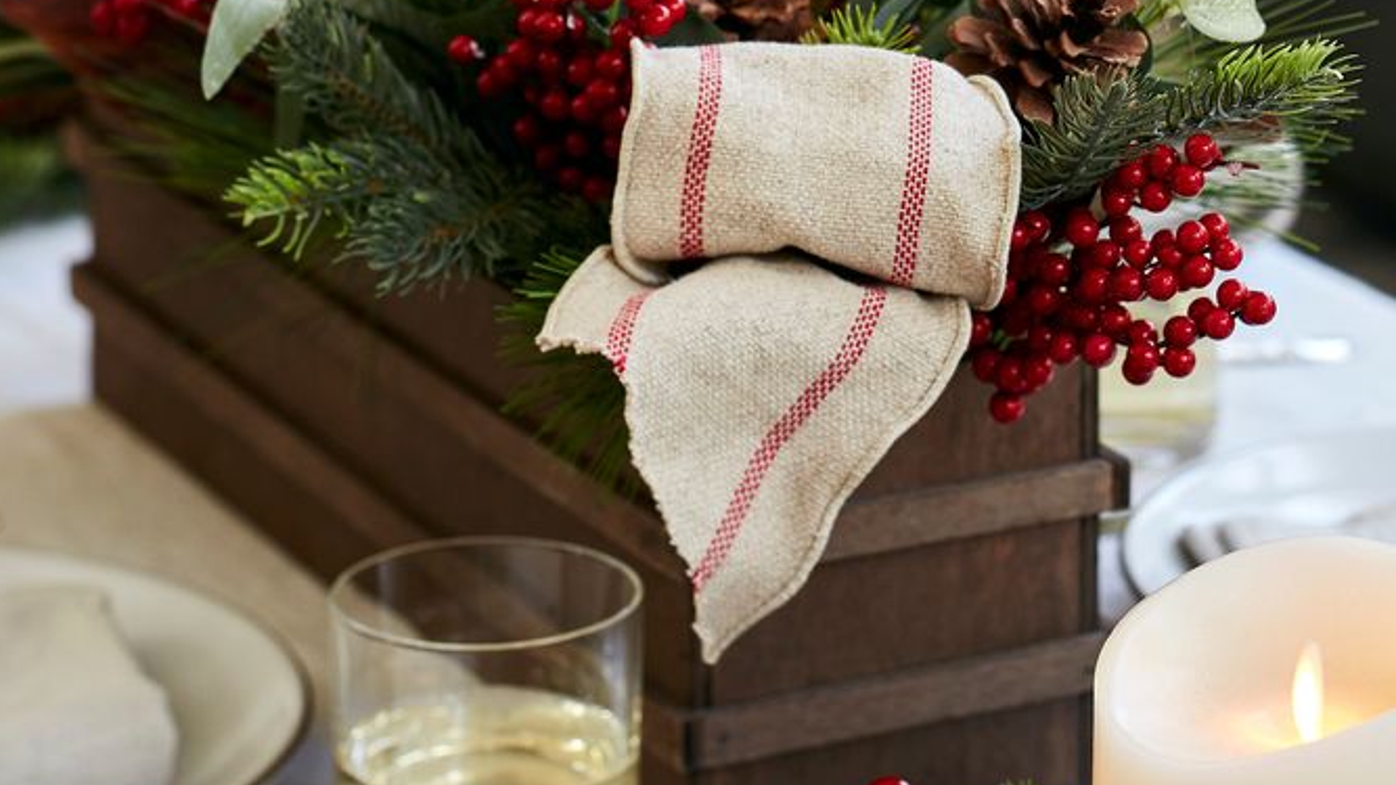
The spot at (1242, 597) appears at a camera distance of 80.0 centimetres.
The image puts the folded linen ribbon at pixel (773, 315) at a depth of 94.6 centimetres.
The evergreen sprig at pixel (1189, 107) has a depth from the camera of 96.8 centimetres.
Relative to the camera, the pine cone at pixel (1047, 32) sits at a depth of 97.4 centimetres.
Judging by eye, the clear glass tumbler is 101.6 centimetres from the camera.
